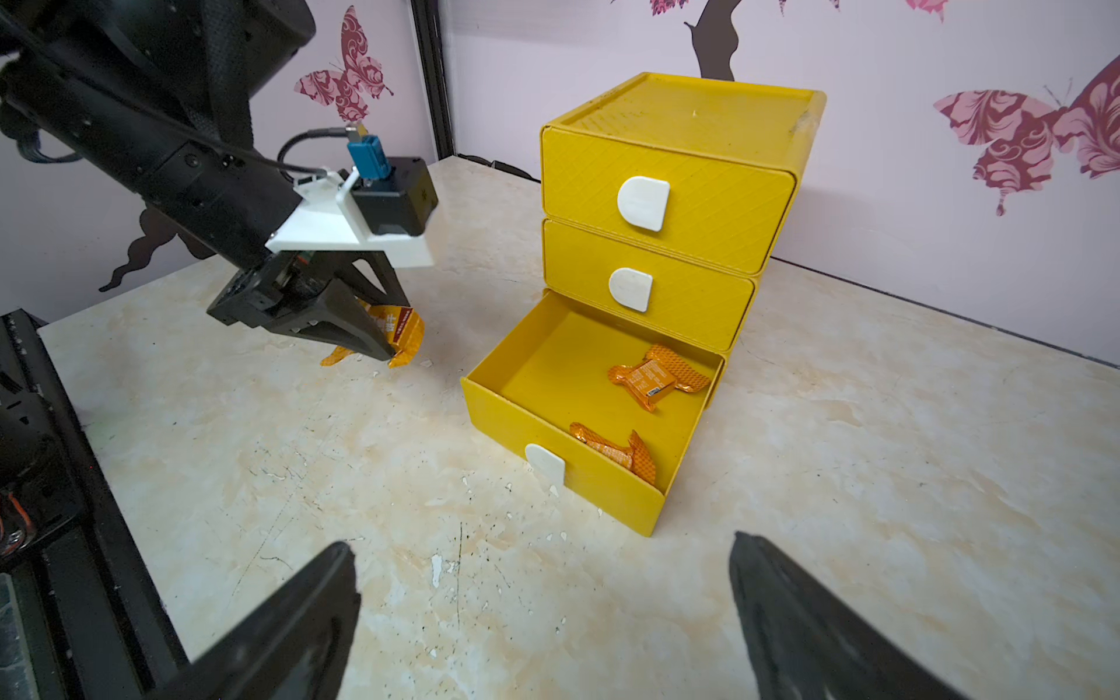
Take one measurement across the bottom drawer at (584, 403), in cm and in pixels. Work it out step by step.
Physical span ≈ 20.5 cm
Edge pixels: (483, 360), (687, 447)
Span in the image = sqrt((687 - 483)^2 + (447 - 360)^2) = 222 px
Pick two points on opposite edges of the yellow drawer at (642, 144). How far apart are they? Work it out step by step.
Physical span ≈ 18.4 cm
Edge pixels: (555, 120), (796, 187)
Span in the image = sqrt((796 - 555)^2 + (187 - 120)^2) = 250 px
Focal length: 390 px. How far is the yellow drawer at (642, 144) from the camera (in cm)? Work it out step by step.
Depth = focal length * physical span / span in the image = 390 * 18.4 / 250 = 28.7 cm
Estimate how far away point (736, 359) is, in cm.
44.5
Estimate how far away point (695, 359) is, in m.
0.423
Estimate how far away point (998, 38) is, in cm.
40.3
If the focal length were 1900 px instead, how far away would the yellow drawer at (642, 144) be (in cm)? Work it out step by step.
Depth = focal length * physical span / span in the image = 1900 * 18.4 / 250 = 139.8 cm
